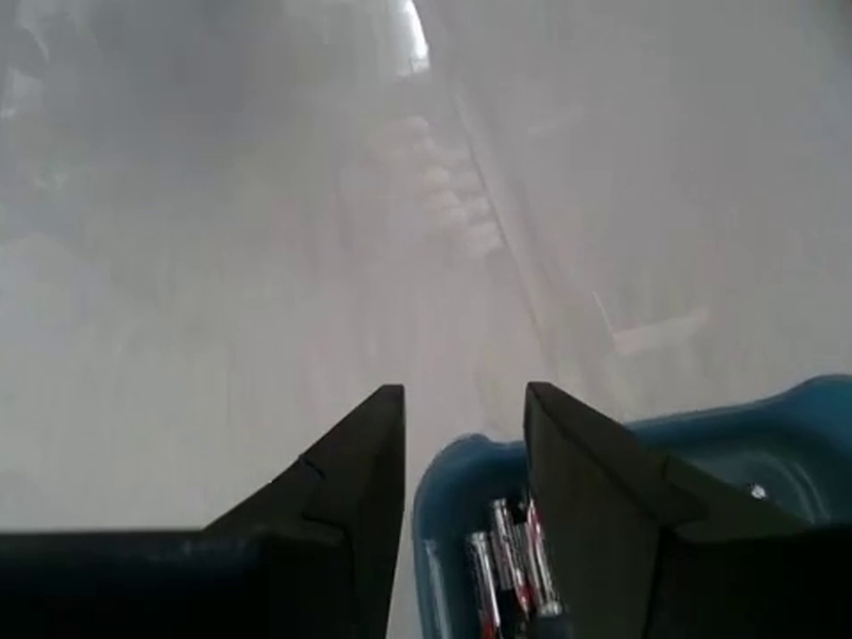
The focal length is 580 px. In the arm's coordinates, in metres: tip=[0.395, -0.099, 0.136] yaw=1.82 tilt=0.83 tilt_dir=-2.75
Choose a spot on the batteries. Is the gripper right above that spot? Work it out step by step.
Batteries: at (506, 567)
Spot straight below the gripper: (486, 507)
Gap right in the picture ≈ 0.006 m
Gap up in the picture ≈ -0.021 m
Picture right, in the arm's axes = (cos(yaw), sin(yaw)) = (cos(1.82), sin(1.82)) = (-0.247, 0.969)
Picture up, in the arm's axes = (-sin(yaw), cos(yaw)) = (-0.969, -0.247)
Move = gap right × picture right + gap up × picture up = 0.006 × (-0.247, 0.969) + (-0.021) × (-0.969, -0.247) = (0.019, 0.011) m
Goal = tip + move = (0.395, -0.099) + (0.019, 0.011) = (0.414, -0.088) m
Distance to move = √(0.019² + 0.011²) = 0.022 m
Lined up (within 0.02 m)? 0.022 ≥ 0.02, so no
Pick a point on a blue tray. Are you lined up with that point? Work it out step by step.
Blue tray: at (840, 442)
Spot straight below the gripper: (486, 507)
Gap right in the picture ≈ 0.117 m
Gap up in the picture ≈ 0.015 m
Picture right, in the arm's axes = (cos(yaw), sin(yaw)) = (cos(1.82), sin(1.82)) = (-0.247, 0.969)
Picture up, in the arm's axes = (-sin(yaw), cos(yaw)) = (-0.969, -0.247)
Move = gap right × picture right + gap up × picture up = 0.117 × (-0.247, 0.969) + 0.015 × (-0.969, -0.247) = (-0.043, 0.110) m
Goal = tip + move = (0.395, -0.099) + (-0.043, 0.110) = (0.352, 0.011) m
Distance to move = √((-0.043)² + 0.110²) = 0.118 m
Lined up (within 0.02 m)? 0.118 ≥ 0.02, so no
